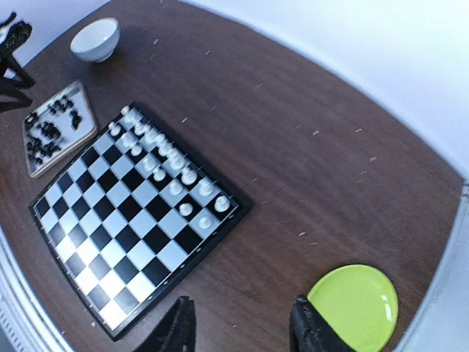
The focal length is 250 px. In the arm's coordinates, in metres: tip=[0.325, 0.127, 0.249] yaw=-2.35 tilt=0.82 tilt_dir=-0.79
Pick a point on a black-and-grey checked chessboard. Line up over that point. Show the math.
Black-and-grey checked chessboard: at (111, 224)
Going straight down, the gripper lands at: (239, 285)
Offset right in the picture: about -0.187 m
Offset up in the picture: about 0.080 m
Picture right, in the arm's axes = (cos(yaw), sin(yaw)) = (cos(-2.35), sin(-2.35)) = (-0.703, -0.711)
Picture up, in the arm's axes = (-sin(yaw), cos(yaw)) = (0.711, -0.703)
Move = offset right * picture right + offset up * picture up = -0.187 * (-0.703, -0.711) + 0.080 * (0.711, -0.703) = (0.188, 0.077) m
Target = tip + move = (0.325, 0.127) + (0.188, 0.077) = (0.513, 0.204) m
Length of the move = sqrt(0.188^2 + 0.077^2) = 0.203 m
Lined up before moving (within 0.02 m)? 0.203 >= 0.02, so no
